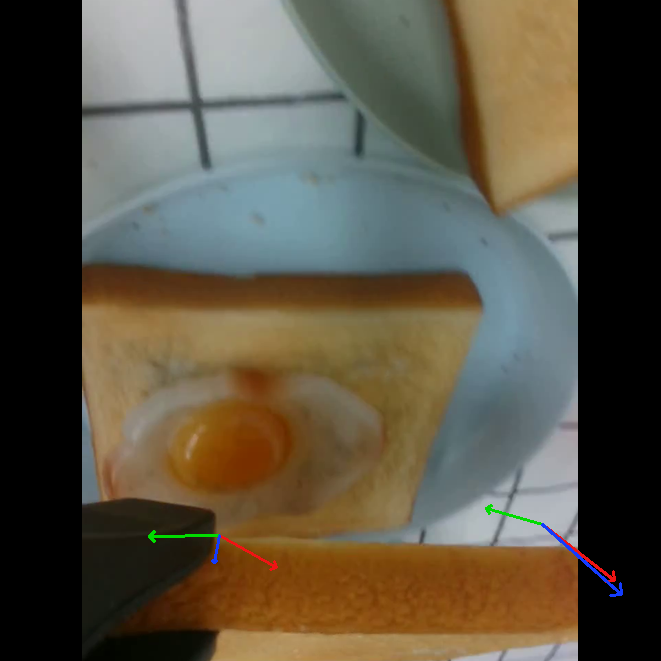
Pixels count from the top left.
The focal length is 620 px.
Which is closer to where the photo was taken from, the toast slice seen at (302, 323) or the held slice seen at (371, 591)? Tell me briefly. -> The held slice is nearer the lens.
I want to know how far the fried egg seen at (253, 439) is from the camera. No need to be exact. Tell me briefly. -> About 0.19m from the camera.
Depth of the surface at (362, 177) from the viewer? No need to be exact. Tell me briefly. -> That's 0.16m.
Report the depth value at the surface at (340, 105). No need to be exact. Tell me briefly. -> Somewhere near 0.15m.
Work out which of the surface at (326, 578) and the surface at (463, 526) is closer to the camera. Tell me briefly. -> The surface at (326, 578) is nearer.
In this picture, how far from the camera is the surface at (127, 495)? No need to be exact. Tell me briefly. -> Maybe 0.20m.
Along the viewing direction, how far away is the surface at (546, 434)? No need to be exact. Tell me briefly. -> It's 0.23m away.
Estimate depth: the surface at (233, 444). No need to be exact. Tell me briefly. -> Roughly 0.19m.
